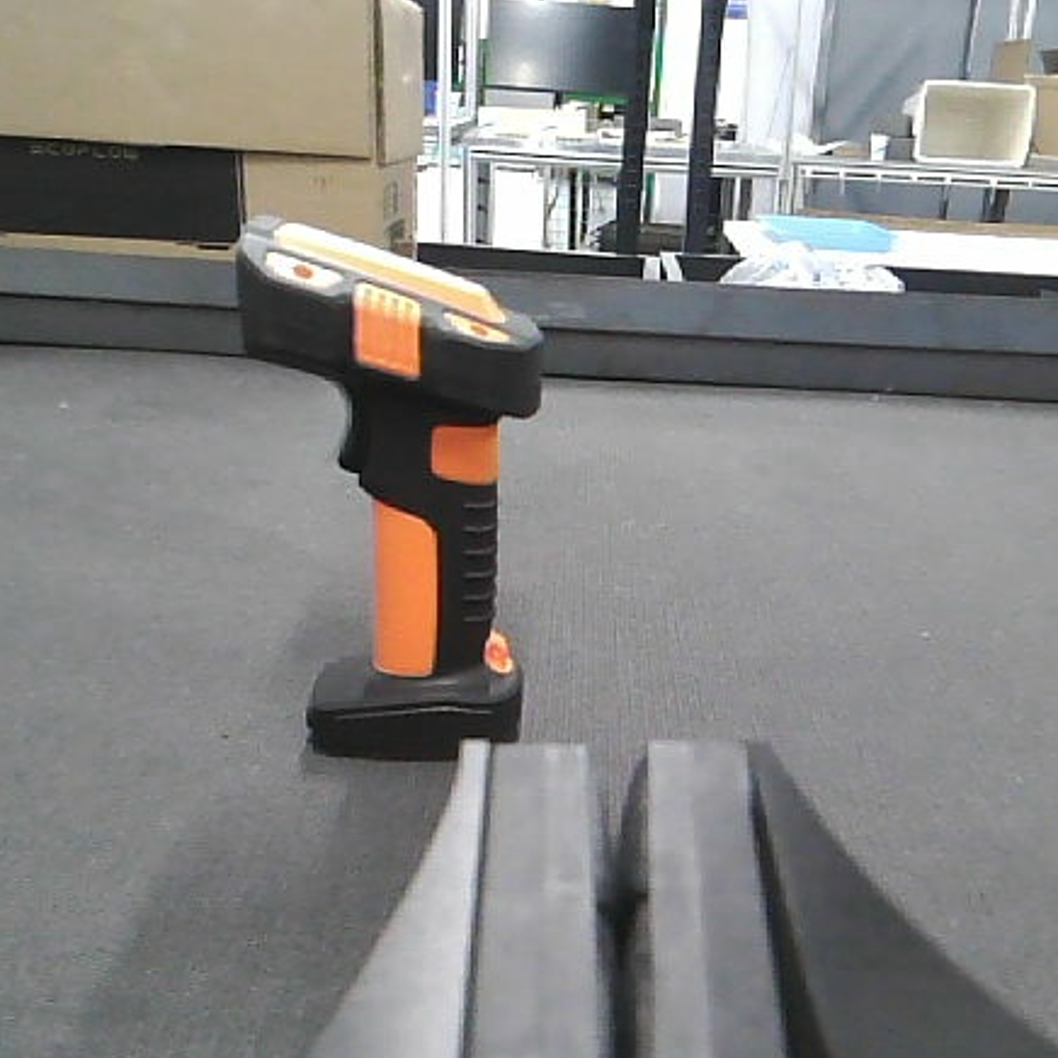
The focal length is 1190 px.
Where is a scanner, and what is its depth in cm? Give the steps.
Position in the image: (411, 520)
Edges: (389, 253), (389, 751)
Apparent size = 751 - 253 = 498 px
True size ≈ 17.6 cm
Depth = focal length × true size / apparent size = 1190 × 17.6 / 498 = 42.1 cm
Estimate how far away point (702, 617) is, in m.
0.566
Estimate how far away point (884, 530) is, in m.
0.691
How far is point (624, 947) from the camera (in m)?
0.120
